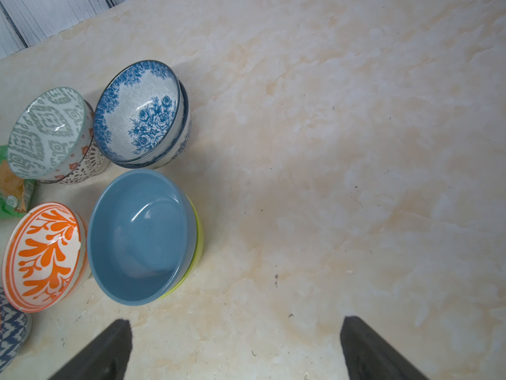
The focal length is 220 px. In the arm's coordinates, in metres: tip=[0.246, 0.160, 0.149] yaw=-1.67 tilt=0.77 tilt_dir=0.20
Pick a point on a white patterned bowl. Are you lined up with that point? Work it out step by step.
White patterned bowl: pixel (84, 168)
Spot straight below the gripper: (270, 283)
Gap right in the picture ≈ -0.223 m
Gap up in the picture ≈ 0.124 m
Picture right, in the arm's axes = (cos(yaw), sin(yaw)) = (cos(-1.67), sin(-1.67)) = (-0.099, -0.995)
Picture up, in the arm's axes = (-sin(yaw), cos(yaw)) = (0.995, -0.099)
Move = gap right · picture right + gap up · picture up = -0.223 · (-0.099, -0.995) + 0.124 · (0.995, -0.099) = (0.145, 0.210) m
New position = tip + move = (0.246, 0.160) + (0.145, 0.210) = (0.391, 0.370) m
Length of the move = √(0.145² + 0.210²) = 0.255 m
Lined up (within 0.02 m)? 0.255 ≥ 0.02, so no
